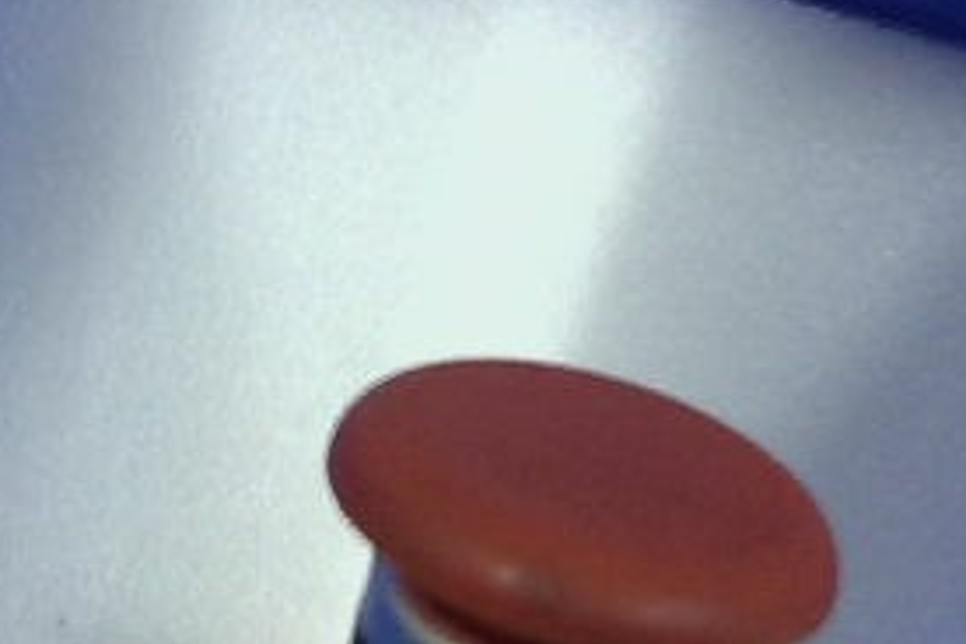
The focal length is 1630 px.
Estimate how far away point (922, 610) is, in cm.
24.2
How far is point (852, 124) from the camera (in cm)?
22.8
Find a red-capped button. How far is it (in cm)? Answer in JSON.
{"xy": [579, 516], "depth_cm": 12.6}
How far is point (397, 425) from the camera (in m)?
0.136
